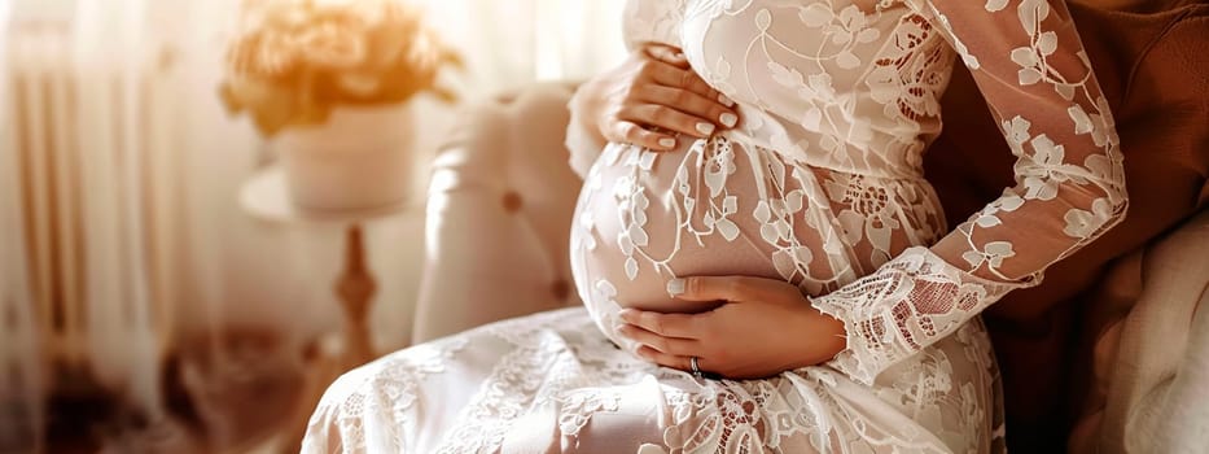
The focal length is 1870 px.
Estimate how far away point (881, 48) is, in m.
1.68
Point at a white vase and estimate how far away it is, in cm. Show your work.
Position in the image: (350, 160)
Opposite edges: (285, 175), (414, 143)
Size in the image = sqrt((414 - 285)**2 + (175 - 143)**2) = 133 px
Real size ~ 19.0 cm
Distance = focal length * real size / size in the image = 1870 * 19.0 / 133 = 267.1 cm
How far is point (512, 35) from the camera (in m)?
2.87
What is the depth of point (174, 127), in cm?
299.3
